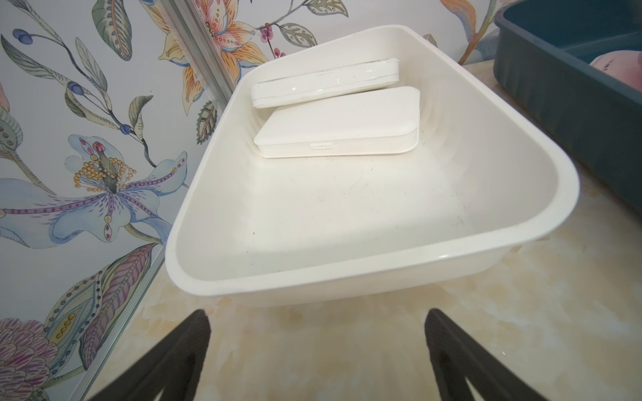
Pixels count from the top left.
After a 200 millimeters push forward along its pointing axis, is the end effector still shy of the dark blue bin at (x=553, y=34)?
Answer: yep
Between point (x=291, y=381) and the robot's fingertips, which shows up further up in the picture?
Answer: the robot's fingertips
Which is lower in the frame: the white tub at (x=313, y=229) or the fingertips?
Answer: the fingertips
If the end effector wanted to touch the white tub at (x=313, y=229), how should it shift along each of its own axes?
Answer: 5 millimeters to the left / 35 millimeters down / 115 millimeters forward
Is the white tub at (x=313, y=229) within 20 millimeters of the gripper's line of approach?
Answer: nope
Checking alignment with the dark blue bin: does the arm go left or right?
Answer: right
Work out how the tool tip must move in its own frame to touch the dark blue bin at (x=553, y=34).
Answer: 287 millimeters to the right / 129 millimeters up / 264 millimeters forward
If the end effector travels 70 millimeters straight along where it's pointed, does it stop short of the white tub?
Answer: yep
